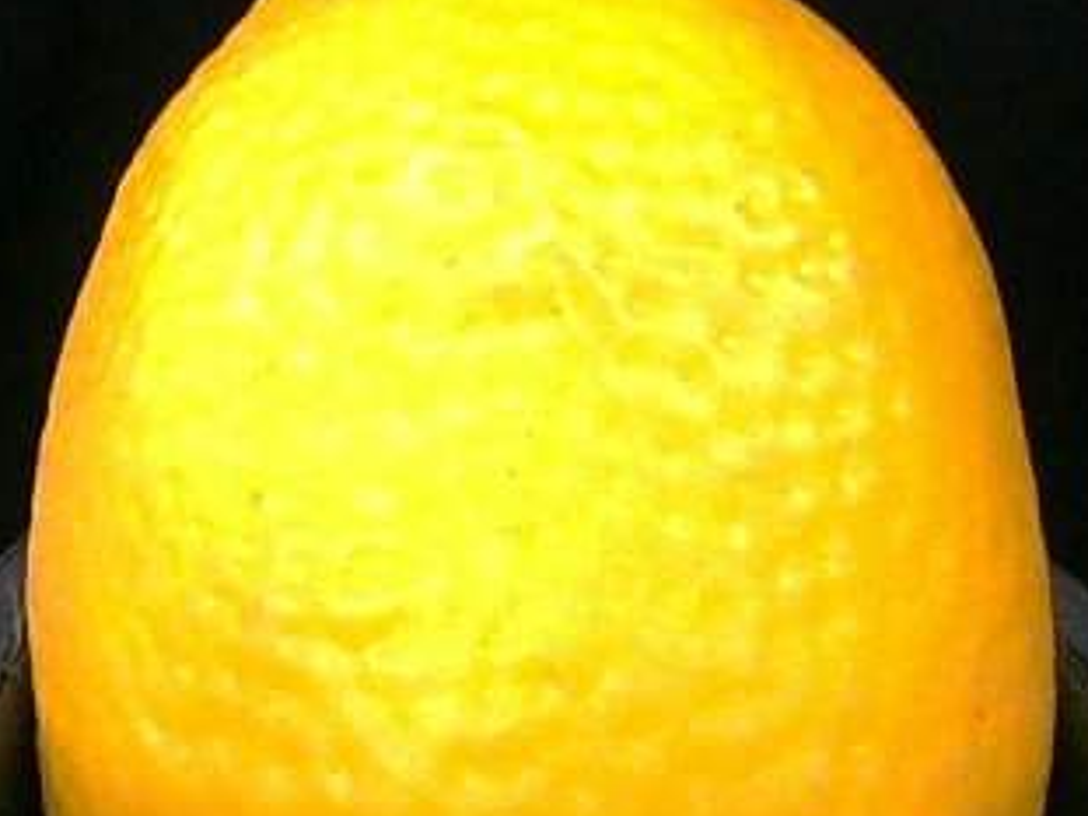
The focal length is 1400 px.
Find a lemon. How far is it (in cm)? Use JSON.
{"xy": [540, 523], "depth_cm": 6.2}
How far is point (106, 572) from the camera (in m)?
0.068
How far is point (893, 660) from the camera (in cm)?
6.4
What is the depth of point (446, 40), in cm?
7.0
